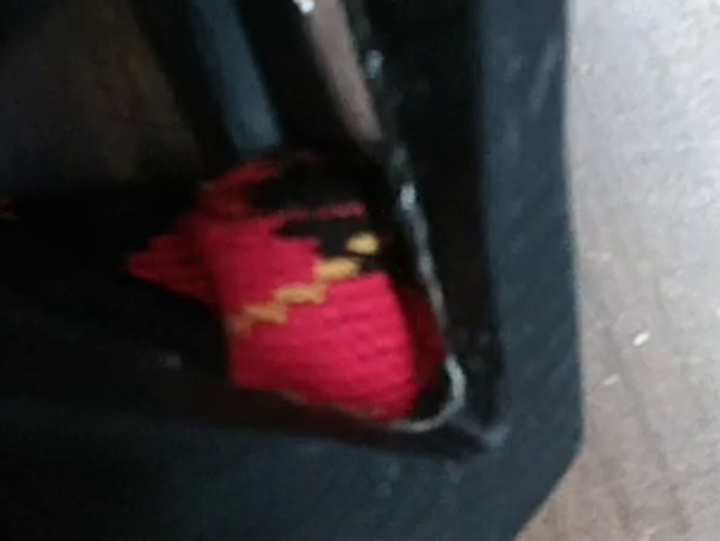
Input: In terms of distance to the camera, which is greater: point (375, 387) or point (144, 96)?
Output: Point (144, 96)
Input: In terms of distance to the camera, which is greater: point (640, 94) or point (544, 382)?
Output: Point (640, 94)
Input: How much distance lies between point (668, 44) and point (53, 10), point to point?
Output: About 78 millimetres
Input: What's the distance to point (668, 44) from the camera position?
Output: About 89 millimetres
